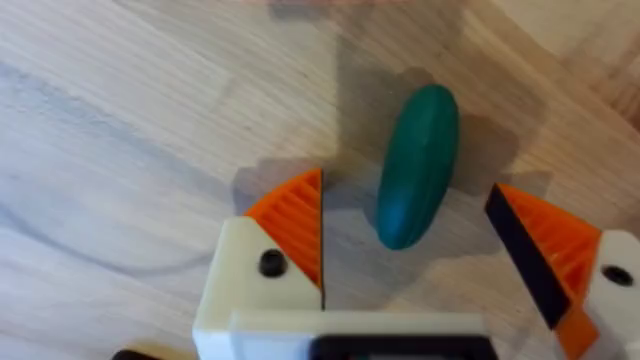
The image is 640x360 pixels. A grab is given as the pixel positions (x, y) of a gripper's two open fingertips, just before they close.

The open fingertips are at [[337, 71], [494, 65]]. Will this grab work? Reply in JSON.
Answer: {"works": false, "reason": "slips"}

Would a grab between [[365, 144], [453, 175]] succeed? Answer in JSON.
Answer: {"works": true}

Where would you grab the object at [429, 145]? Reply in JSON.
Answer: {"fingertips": [[357, 162], [456, 171]]}

